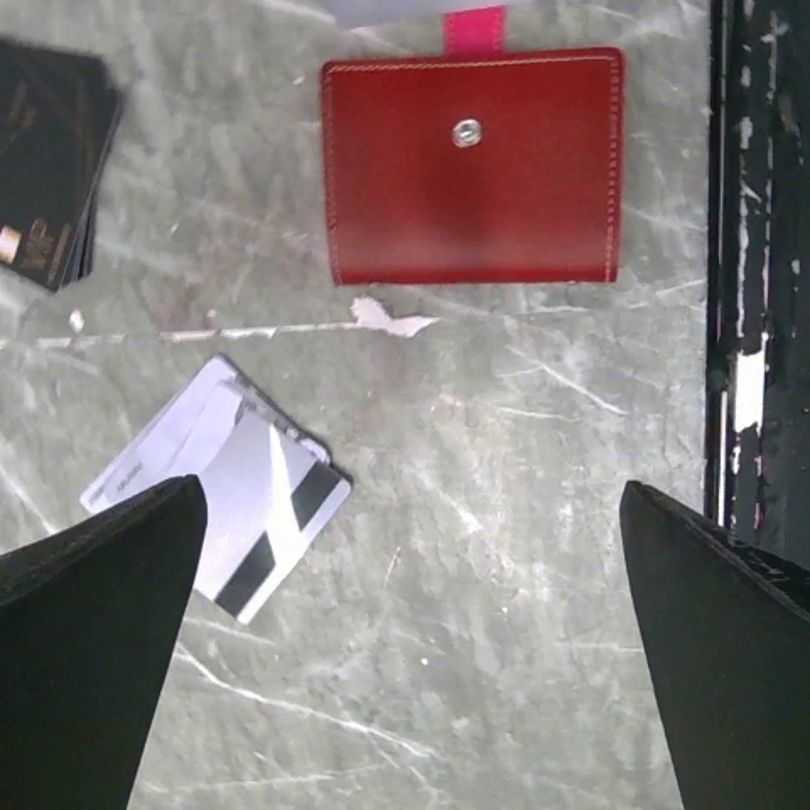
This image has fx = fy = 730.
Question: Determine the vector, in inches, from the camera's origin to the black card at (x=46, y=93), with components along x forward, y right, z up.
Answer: (11.0, -6.0, 4.8)

